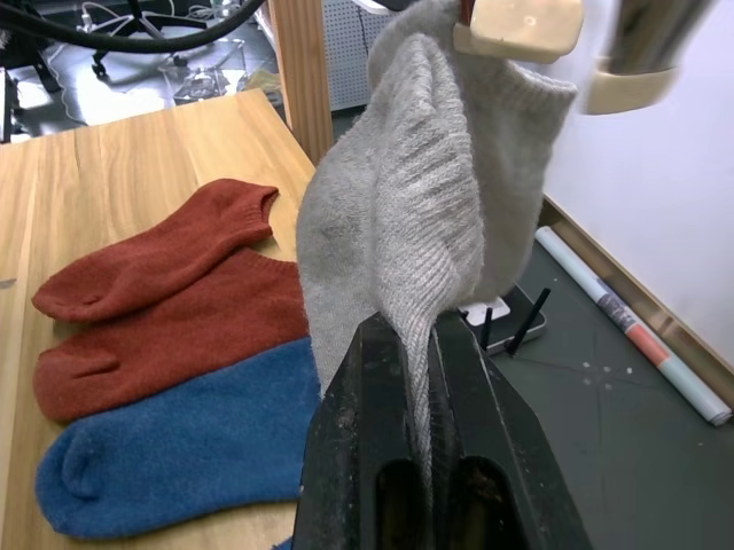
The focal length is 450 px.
Q: From the camera's point of view, is the grey sock seen at (424, 206) or the surface at (557, 232) farther away?
[A] the grey sock seen at (424, 206)
[B] the surface at (557, 232)
A: [B]
Q: So how far away from us is the surface at (421, 367) in this picture?
[A] 0.016 m
[B] 0.034 m
[C] 0.156 m
[D] 0.073 m
A: [D]
Q: In terms of distance from the camera, by what margin does the surface at (257, 243) exceed the surface at (220, 305)?
[A] 0.048 m
[B] 0.088 m
A: [A]
Q: Does the surface at (457, 202) lie farther from the camera than the surface at (357, 196)?
[A] Yes
[B] No
A: [B]
Q: How far from the camera would you say the surface at (504, 32) is?
[A] 0.055 m
[B] 0.108 m
A: [B]
